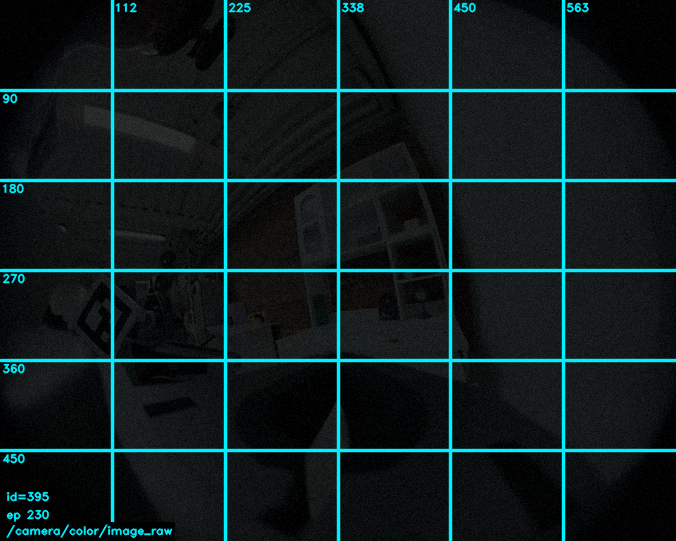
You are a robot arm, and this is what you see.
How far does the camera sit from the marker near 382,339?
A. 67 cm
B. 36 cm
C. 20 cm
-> A
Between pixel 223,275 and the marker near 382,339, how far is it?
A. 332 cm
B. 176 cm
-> A
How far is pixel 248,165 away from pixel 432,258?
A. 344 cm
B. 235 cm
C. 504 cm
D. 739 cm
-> B
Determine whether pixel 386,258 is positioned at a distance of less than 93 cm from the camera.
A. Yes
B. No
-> B
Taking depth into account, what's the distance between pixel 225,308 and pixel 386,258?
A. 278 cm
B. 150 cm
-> A
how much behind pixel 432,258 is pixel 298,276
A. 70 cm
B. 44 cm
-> A
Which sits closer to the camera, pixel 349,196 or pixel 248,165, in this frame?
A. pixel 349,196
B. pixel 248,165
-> A
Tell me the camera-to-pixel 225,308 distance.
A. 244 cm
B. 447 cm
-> A
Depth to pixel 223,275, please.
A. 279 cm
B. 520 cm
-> A
